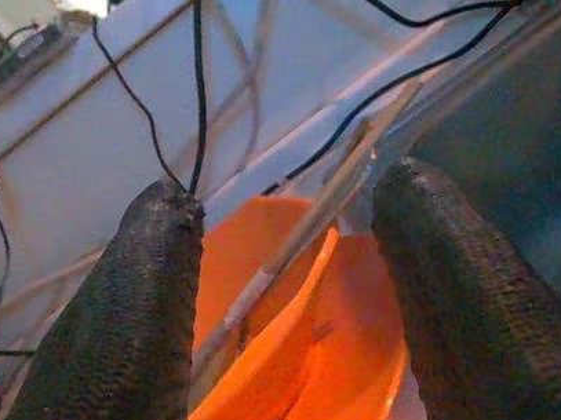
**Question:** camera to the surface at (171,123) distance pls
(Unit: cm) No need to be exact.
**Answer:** 53 centimetres

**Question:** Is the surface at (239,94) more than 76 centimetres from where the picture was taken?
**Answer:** No

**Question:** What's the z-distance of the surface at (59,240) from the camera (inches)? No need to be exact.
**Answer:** 22 inches

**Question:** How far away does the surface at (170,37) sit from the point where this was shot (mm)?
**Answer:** 512 millimetres

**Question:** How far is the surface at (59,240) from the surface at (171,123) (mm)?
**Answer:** 168 millimetres

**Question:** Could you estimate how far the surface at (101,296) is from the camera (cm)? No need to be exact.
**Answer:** 7 centimetres

